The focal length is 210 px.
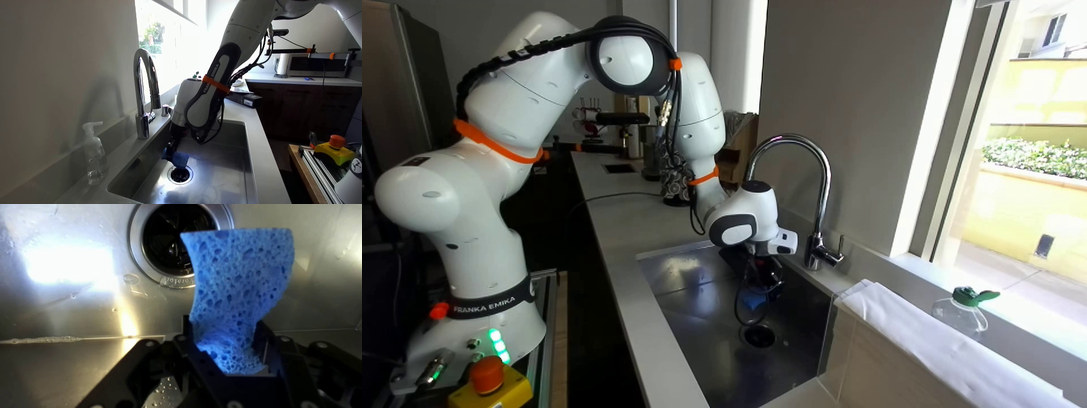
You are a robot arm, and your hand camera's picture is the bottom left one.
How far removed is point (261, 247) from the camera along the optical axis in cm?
13.1

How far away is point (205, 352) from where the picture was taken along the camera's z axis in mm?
103

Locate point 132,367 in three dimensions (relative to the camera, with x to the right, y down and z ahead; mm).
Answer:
(-24, 29, 98)

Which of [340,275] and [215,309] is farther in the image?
[340,275]

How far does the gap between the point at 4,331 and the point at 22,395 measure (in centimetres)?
9.7

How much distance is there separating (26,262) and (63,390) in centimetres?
15.1

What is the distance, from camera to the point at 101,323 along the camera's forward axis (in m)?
0.287

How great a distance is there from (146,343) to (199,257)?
62 mm

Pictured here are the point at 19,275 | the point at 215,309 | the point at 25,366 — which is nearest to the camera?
the point at 215,309

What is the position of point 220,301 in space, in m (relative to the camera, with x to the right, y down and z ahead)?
(0.026, -0.004, 0.142)

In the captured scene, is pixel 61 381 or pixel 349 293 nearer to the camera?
pixel 61 381

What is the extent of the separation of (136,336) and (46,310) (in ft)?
0.398

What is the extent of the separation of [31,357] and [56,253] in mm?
146

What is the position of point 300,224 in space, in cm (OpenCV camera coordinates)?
(13.3, -9.3, 23.4)

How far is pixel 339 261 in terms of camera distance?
0.868 ft

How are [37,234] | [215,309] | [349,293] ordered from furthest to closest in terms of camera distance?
[349,293] > [37,234] > [215,309]

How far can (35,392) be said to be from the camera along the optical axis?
0.238 meters

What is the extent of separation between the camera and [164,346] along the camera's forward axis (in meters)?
0.128

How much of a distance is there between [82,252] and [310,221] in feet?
0.846

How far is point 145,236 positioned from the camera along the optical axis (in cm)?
23.8

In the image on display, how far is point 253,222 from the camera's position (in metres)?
0.230

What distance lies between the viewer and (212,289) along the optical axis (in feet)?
0.457

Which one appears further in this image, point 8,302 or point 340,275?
point 340,275
